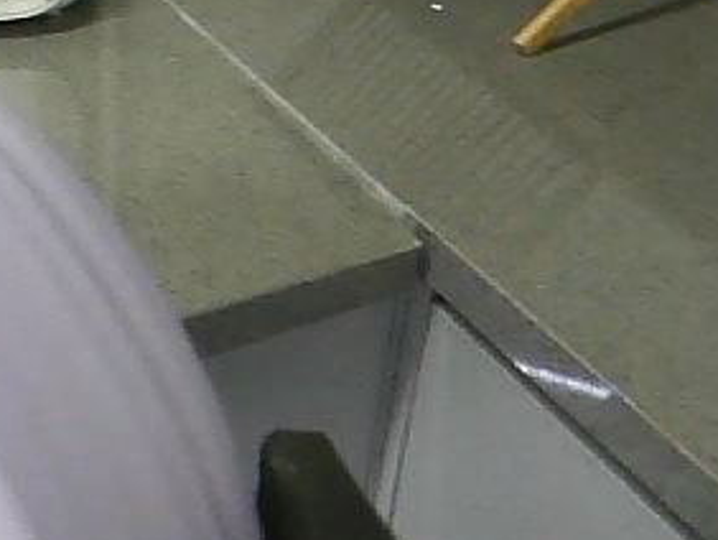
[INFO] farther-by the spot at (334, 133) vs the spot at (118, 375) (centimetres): 81
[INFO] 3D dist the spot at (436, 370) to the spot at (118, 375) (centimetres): 79
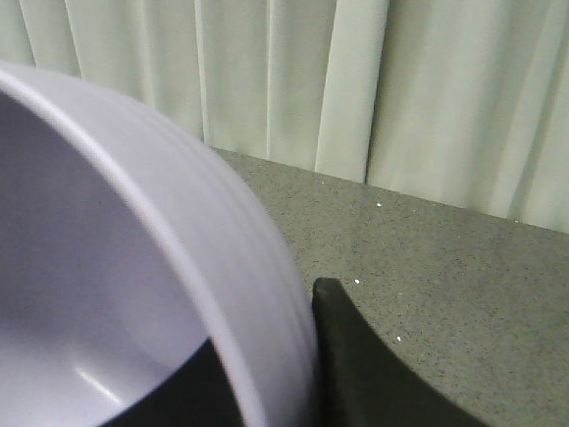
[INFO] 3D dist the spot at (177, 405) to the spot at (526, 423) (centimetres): 54
